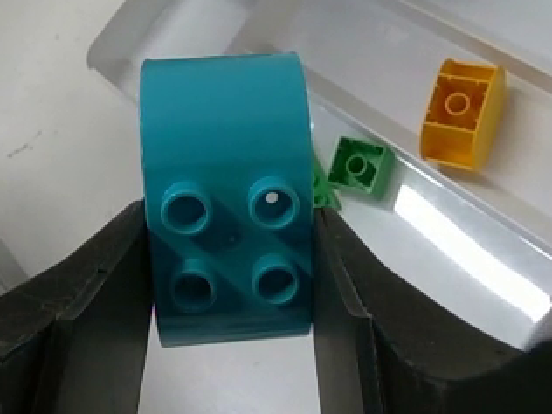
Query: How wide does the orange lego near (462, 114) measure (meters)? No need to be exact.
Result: About 0.04 meters, judging by the image.
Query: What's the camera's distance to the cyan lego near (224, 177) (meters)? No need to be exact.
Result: Roughly 0.13 meters.
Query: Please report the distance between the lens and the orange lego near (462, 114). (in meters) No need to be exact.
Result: I'd say 0.38 meters.
